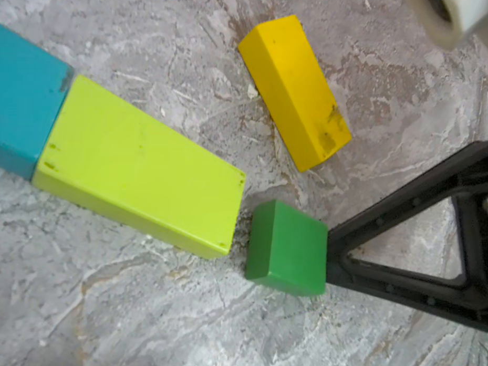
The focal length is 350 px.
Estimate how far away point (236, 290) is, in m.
0.13
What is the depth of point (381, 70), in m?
0.23
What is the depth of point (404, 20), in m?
0.26
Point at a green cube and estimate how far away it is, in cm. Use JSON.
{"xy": [285, 263], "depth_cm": 13.0}
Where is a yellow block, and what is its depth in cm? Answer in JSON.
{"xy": [274, 49], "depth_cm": 14.7}
